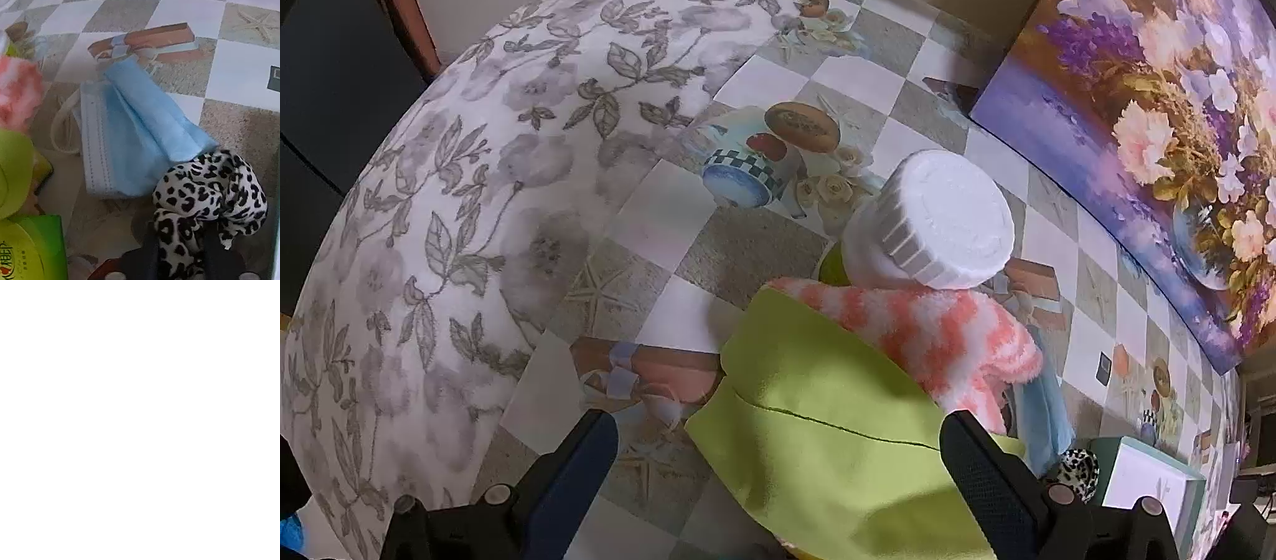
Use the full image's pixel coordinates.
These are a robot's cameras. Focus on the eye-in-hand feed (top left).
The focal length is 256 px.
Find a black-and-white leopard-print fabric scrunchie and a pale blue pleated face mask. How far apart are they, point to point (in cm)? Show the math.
Black-and-white leopard-print fabric scrunchie: pixel (208, 198), depth ≈ 11.4 cm
Pale blue pleated face mask: pixel (133, 136), depth ≈ 14.6 cm
Difference in the image plane ≈ 5.0 cm
Depth difference = 14.6 - 11.4 = 3.2 cm
Straight-line distance = √(difference in the image plane² + depth difference²) = √(5.0² + 3.2²) = 5.9 cm
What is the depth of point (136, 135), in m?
0.145
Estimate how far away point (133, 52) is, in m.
0.199
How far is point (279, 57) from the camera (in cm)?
18.5
